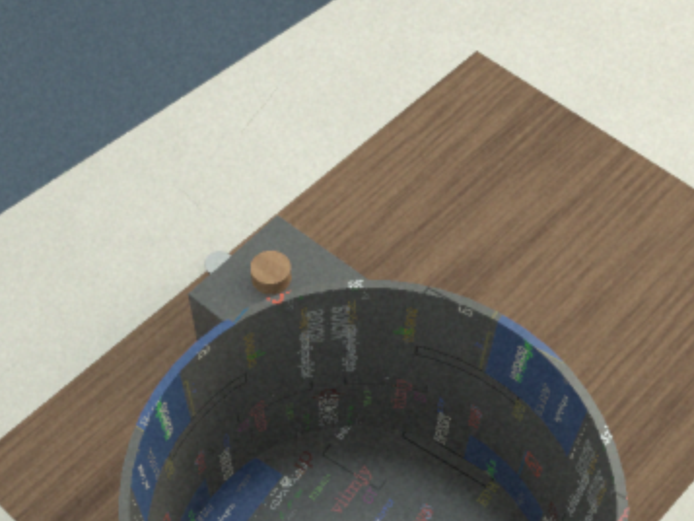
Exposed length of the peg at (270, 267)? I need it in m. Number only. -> 0.011
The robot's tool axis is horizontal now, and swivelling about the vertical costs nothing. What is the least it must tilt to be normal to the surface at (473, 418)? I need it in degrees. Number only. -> 0
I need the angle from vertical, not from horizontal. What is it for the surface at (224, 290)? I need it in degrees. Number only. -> 90
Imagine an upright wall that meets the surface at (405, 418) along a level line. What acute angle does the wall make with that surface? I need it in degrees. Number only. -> 1
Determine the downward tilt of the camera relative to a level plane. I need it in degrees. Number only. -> 54
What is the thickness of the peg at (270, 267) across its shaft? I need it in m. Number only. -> 0.022
